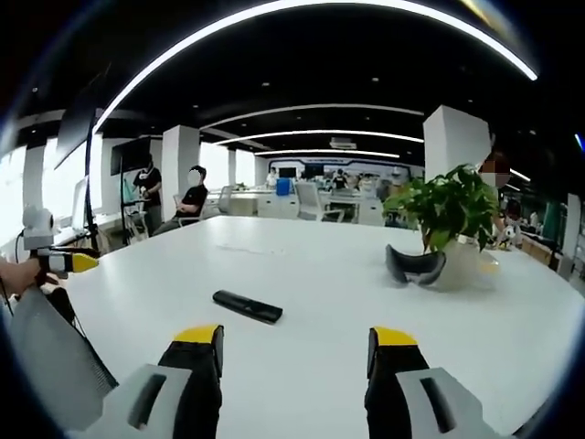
By my estimate, the leafy green potted plant located at [450, 208] is 353 mm from the camera.
Between the leafy green potted plant located at [450, 208] and the remote located at [248, 306], the distance is 508 mm.
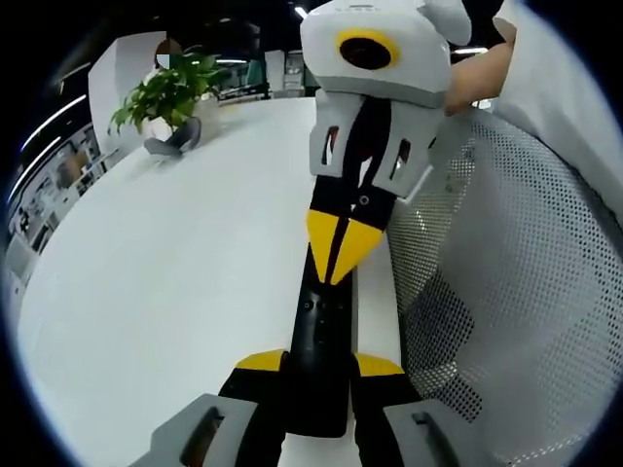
By my estimate, the white worktop located at [175, 272] is 166 mm from the camera.
Between the remote located at [321, 331] and the white worktop located at [175, 272], the distance is 154 mm.
